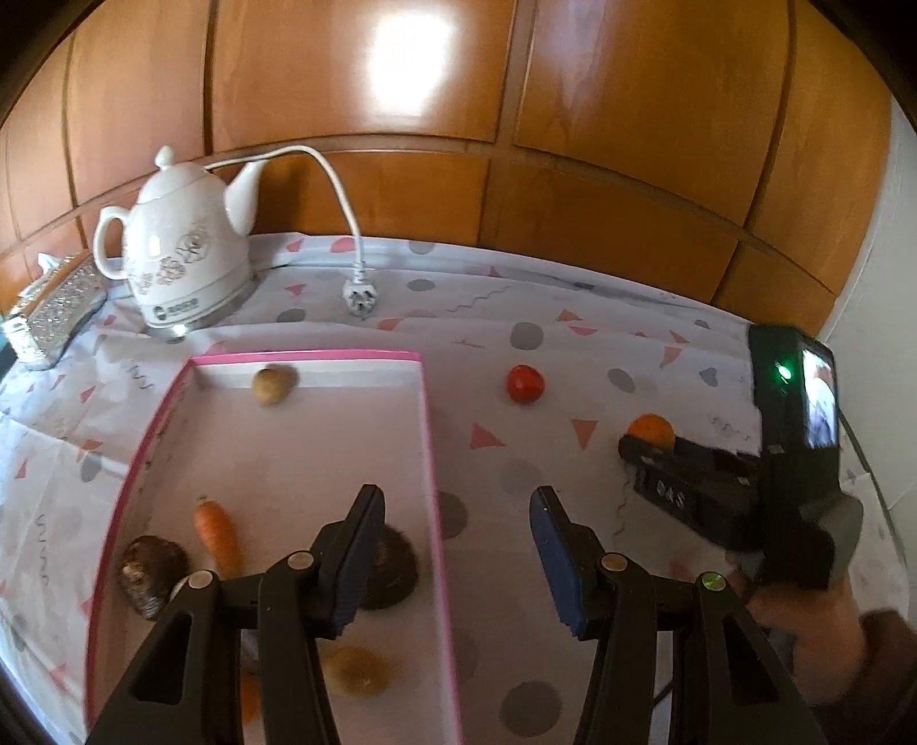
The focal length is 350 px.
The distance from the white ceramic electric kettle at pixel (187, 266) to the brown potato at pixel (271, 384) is 172 mm.
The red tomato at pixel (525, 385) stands 20 mm high.
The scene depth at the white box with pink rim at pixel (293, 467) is 196 mm.
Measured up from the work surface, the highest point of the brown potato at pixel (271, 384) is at 23 mm.
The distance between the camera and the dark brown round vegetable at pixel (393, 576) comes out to 139 mm.
